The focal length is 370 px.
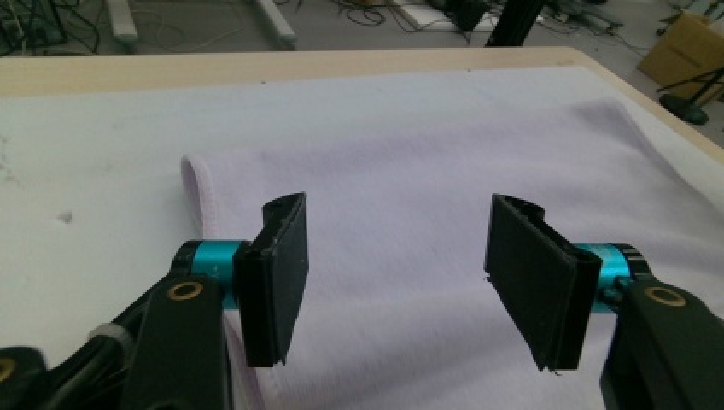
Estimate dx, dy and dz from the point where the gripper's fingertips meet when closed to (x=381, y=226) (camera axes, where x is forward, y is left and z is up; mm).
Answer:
(90, -1, -4)

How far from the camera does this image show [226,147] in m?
0.214

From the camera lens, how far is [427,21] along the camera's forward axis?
2.050 m

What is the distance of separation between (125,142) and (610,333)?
0.912ft

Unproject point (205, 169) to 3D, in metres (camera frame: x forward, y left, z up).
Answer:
(0.193, 0.082, 0.018)

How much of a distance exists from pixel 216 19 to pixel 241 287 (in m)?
1.813

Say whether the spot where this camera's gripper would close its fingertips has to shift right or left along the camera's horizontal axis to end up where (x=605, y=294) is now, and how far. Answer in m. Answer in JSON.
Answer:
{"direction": "right", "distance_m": 0.038}

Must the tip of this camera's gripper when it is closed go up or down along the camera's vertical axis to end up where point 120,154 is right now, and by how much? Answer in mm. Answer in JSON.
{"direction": "up", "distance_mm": 34}

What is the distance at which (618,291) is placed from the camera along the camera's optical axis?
0.071 meters

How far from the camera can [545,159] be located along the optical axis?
28.8 centimetres

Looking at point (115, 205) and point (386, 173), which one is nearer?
point (115, 205)

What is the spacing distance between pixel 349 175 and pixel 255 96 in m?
0.090

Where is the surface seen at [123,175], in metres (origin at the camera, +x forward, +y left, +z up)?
(0.186, 0.120, 0.015)

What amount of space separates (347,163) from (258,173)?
0.055m

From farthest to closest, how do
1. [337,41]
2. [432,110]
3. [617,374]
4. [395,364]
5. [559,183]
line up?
[337,41], [432,110], [559,183], [395,364], [617,374]

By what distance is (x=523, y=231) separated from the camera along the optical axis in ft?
0.276

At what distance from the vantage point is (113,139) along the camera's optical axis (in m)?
0.199

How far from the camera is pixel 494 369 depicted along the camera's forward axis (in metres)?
0.165

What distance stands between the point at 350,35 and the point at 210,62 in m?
1.666

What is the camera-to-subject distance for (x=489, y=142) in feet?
0.933

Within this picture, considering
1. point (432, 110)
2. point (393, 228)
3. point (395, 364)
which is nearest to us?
point (395, 364)

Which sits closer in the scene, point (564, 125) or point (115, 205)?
point (115, 205)

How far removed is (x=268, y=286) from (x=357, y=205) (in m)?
0.143

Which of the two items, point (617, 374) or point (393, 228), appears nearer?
point (617, 374)

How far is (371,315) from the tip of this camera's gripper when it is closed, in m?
0.070

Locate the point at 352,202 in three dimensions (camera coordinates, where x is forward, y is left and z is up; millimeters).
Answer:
(210, 6, 1)

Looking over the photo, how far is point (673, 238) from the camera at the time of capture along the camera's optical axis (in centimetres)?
26.3
